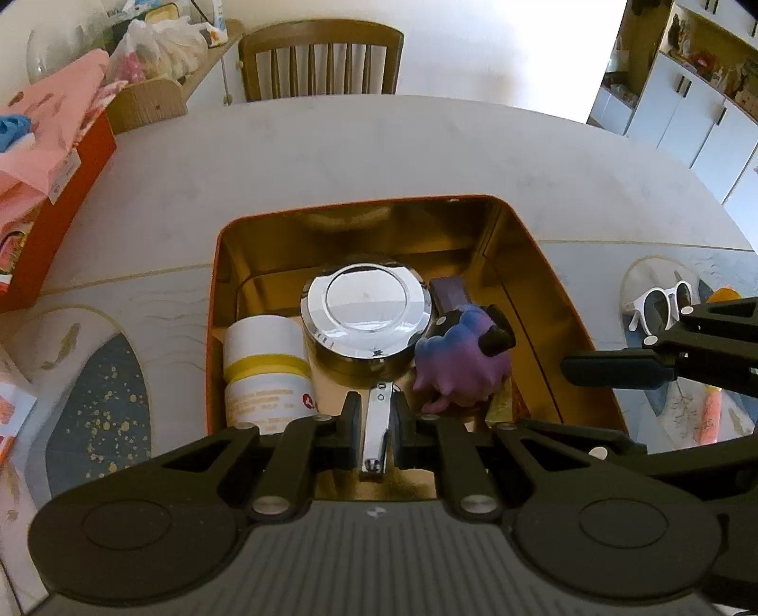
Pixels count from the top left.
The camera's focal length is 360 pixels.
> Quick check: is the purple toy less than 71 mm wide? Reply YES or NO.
YES
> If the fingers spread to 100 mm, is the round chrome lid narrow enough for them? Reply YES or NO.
YES
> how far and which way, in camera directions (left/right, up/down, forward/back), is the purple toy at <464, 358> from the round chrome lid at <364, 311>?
46 mm to the right / 22 mm down / 41 mm back
